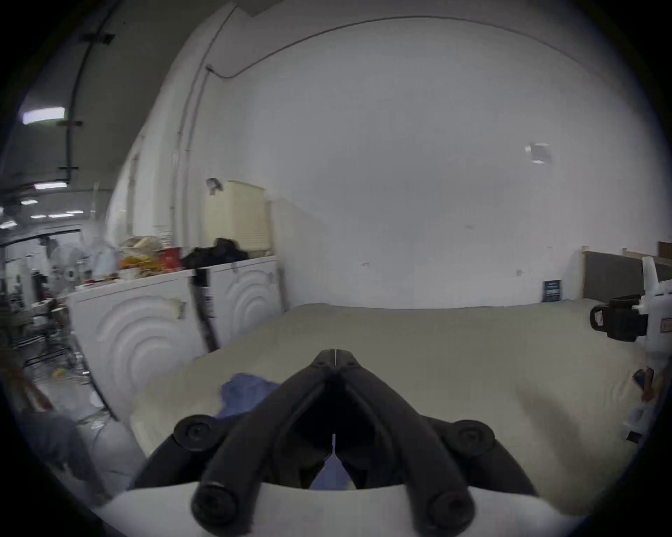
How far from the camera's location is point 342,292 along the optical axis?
130.7cm

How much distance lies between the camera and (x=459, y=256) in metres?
1.01

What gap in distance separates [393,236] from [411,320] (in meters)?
0.50

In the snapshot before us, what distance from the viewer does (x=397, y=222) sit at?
1.12 metres

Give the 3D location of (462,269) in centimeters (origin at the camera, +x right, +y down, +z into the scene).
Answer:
(73.4, 0.2, 100.7)

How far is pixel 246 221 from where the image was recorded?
3.767 ft

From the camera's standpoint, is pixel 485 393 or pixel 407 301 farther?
pixel 407 301

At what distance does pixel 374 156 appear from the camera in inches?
43.41

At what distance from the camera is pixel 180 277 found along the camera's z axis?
654 mm

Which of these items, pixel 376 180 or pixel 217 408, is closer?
pixel 217 408

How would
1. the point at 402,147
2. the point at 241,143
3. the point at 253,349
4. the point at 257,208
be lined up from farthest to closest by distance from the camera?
1. the point at 241,143
2. the point at 257,208
3. the point at 402,147
4. the point at 253,349

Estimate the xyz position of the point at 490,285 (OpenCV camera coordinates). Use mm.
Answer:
(913, 95, 947)

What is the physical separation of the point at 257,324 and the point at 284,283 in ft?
1.48

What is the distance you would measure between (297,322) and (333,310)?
0.811 ft

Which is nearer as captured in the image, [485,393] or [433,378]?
[485,393]

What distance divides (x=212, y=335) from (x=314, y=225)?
0.92 metres

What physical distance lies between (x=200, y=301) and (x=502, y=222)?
169.8 centimetres

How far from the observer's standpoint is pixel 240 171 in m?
1.51

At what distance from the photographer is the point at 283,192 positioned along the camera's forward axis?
1372 millimetres

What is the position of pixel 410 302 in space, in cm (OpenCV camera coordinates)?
(45.0, 20.3, 114.8)

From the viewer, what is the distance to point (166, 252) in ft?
2.08

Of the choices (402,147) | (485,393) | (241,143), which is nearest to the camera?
(485,393)

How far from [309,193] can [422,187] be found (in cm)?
74.1
